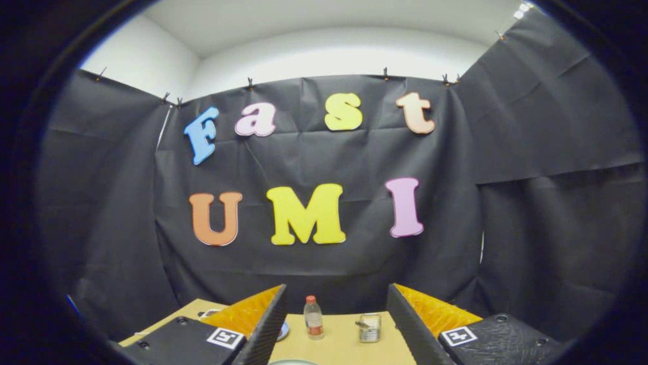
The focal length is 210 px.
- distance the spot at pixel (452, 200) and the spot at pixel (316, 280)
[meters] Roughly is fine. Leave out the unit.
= 0.80
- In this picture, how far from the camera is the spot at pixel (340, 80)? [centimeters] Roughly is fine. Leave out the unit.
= 103
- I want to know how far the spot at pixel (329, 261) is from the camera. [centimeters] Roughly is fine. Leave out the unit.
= 90
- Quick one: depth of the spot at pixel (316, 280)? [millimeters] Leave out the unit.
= 882
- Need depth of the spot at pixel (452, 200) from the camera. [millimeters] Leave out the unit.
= 860
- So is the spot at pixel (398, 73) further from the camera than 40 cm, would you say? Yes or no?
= yes
